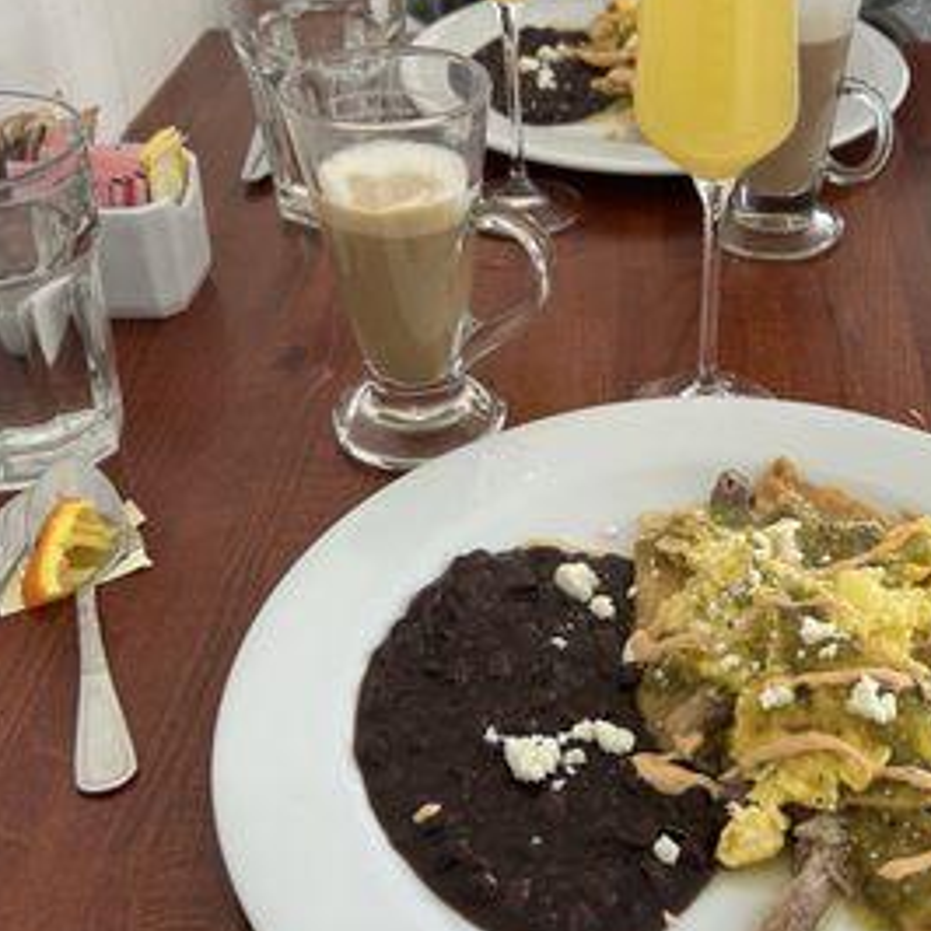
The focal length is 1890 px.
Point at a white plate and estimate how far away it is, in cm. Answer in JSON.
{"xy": [607, 127], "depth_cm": 87.5}
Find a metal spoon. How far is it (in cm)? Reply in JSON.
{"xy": [96, 677], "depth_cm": 56.3}
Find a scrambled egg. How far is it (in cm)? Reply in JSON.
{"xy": [803, 652], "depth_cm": 54.3}
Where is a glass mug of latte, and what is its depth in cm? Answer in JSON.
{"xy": [407, 243], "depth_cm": 65.1}
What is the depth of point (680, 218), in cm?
82.3
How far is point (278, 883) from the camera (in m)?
0.491
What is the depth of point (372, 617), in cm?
57.3
